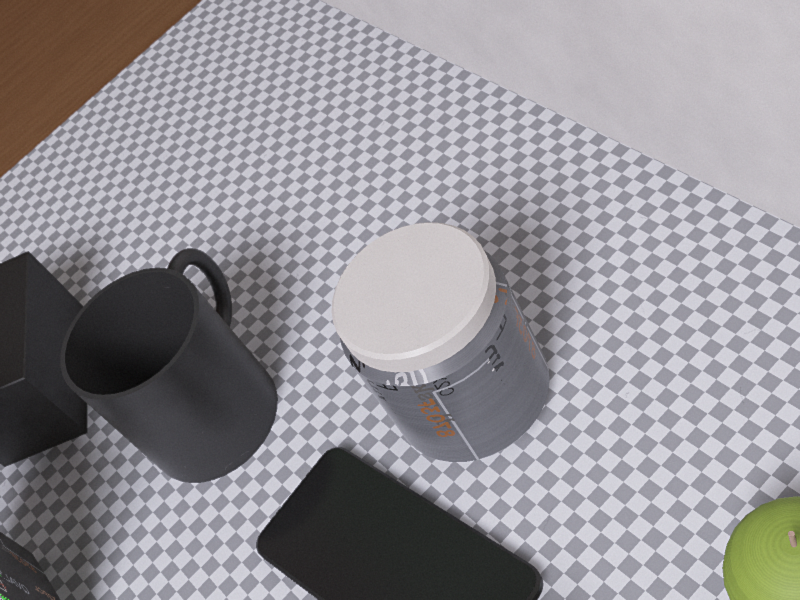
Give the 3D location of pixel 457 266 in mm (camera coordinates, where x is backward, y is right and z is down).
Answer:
(-554, 28, -16)

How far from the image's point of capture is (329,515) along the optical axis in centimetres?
61.4

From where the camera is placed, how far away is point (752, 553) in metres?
0.471

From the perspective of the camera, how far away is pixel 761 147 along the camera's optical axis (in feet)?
1.938

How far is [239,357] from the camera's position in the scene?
64.8 centimetres

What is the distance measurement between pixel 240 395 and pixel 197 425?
0.100ft

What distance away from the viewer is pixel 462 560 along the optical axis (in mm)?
570

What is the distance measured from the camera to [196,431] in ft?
2.074

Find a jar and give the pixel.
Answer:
(441, 341)

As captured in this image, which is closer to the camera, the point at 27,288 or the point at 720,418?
the point at 720,418

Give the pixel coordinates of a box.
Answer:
(35, 362)

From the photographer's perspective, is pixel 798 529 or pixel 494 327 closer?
pixel 798 529

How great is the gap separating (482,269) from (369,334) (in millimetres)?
62

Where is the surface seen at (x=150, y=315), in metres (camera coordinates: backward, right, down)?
(-0.675, -0.146, 0.009)

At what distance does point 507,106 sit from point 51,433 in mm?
359

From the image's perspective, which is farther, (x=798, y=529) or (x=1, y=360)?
(x=1, y=360)

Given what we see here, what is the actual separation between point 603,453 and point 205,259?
0.854 feet

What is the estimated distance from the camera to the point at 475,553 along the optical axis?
1.870 ft

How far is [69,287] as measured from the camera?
0.816 meters
